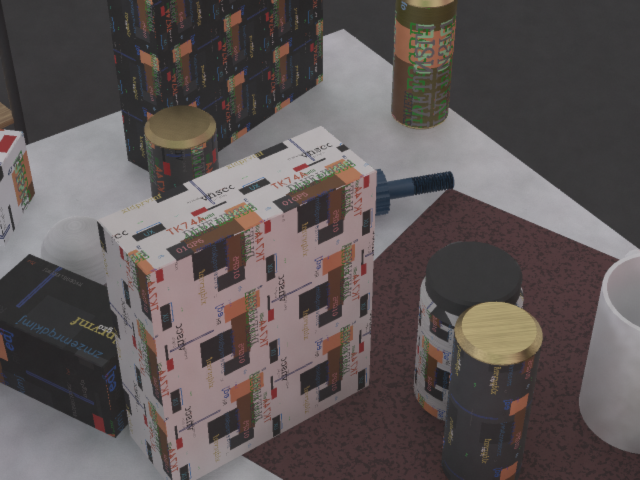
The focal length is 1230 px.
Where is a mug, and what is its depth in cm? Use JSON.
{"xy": [615, 359], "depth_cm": 79.8}
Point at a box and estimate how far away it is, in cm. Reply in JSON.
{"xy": [61, 343], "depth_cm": 82.0}
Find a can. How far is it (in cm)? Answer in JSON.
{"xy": [490, 392], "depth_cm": 73.9}
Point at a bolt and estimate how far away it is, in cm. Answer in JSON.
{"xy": [408, 188], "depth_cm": 101.9}
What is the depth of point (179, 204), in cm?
73.0
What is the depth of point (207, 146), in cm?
89.9
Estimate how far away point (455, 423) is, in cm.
77.5
